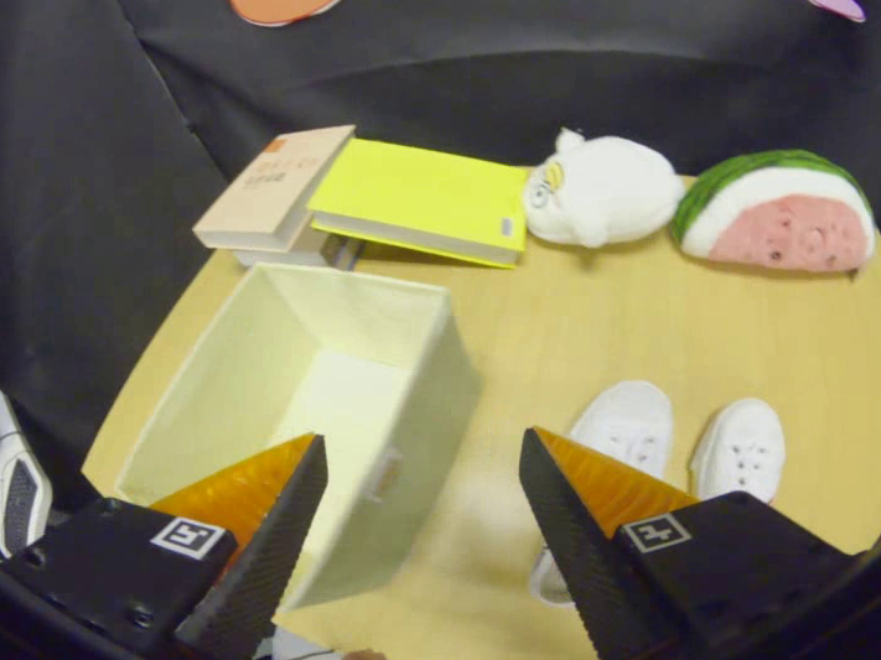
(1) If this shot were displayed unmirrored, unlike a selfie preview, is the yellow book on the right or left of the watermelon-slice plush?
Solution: left
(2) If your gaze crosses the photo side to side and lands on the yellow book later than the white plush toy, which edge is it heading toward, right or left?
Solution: left
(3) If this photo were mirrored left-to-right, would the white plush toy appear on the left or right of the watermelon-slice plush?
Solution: right
